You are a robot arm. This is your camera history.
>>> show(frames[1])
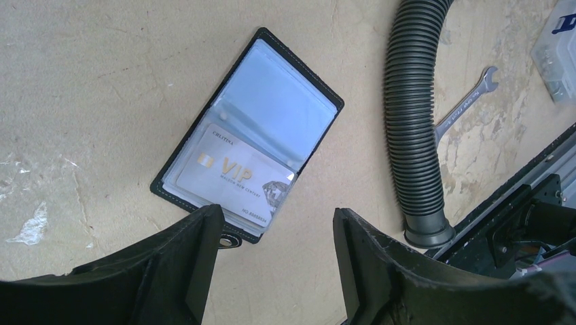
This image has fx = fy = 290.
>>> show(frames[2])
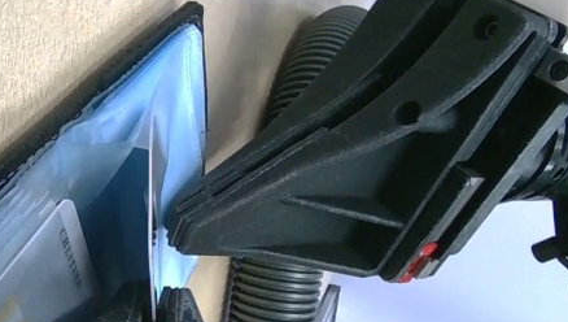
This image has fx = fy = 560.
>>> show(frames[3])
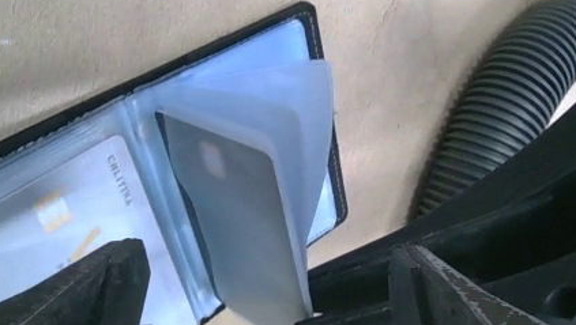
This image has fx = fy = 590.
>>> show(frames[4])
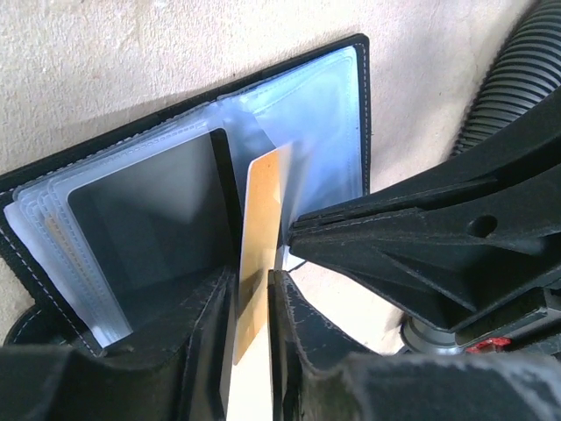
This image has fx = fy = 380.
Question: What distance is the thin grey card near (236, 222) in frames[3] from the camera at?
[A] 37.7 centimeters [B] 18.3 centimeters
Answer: B

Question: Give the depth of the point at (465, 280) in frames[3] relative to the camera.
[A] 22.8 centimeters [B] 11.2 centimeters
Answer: B

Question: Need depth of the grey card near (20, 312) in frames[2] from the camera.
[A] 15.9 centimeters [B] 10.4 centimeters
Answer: B

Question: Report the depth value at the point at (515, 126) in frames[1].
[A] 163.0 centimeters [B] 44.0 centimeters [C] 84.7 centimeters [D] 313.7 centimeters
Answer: B

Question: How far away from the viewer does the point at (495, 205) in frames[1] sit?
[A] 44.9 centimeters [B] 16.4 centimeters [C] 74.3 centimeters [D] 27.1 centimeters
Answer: A

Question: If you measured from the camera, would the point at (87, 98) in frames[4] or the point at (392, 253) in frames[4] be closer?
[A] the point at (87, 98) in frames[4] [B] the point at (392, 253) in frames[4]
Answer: A

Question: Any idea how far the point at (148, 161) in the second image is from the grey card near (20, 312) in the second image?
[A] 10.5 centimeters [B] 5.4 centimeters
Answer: B

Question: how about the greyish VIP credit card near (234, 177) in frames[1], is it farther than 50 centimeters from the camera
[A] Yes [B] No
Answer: B

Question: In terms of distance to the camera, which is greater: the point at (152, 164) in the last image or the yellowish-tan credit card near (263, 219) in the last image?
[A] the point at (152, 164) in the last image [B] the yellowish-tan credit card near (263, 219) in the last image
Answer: B

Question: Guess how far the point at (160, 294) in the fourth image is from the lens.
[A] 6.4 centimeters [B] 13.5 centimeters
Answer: B

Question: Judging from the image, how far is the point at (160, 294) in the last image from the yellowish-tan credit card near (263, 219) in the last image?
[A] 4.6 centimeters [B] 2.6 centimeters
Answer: A

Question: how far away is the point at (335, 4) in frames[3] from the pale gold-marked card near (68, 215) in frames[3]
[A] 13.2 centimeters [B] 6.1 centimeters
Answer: A

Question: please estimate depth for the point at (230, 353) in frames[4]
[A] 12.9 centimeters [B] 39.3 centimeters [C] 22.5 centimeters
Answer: A

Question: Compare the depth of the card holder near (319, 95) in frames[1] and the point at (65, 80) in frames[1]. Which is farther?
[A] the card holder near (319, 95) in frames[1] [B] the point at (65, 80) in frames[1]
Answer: A

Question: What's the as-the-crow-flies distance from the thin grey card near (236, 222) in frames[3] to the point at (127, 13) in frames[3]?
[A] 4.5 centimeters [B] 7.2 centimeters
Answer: B

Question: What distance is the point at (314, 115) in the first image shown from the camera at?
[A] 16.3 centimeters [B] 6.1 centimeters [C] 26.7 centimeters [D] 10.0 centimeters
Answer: C

